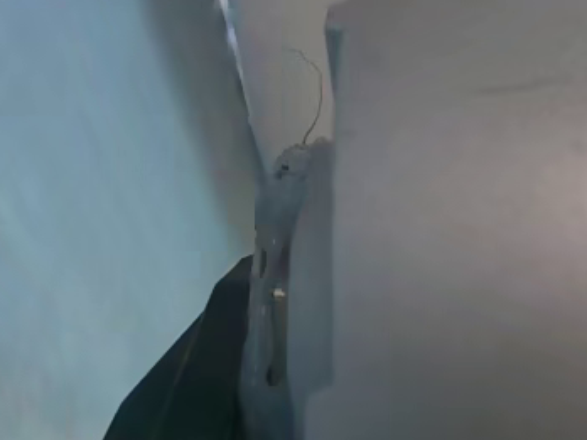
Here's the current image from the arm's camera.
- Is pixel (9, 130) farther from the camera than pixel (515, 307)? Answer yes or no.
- yes
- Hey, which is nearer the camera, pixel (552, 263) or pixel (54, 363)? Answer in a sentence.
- Between pixel (552, 263) and pixel (54, 363), the lens is nearest to pixel (552, 263).
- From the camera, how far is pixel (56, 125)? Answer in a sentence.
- Pixel (56, 125) lies at roughly 249 mm from the camera.
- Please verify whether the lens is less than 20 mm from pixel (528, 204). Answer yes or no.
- no
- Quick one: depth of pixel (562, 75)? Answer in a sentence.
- Pixel (562, 75) has a depth from the camera of 62 mm.
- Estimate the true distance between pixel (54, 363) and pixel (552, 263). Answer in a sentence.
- A string stretched from pixel (54, 363) to pixel (552, 263) would measure 190 mm.
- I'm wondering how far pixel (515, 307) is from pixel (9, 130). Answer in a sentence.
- The direct distance between pixel (9, 130) and pixel (515, 307) works out to 191 mm.
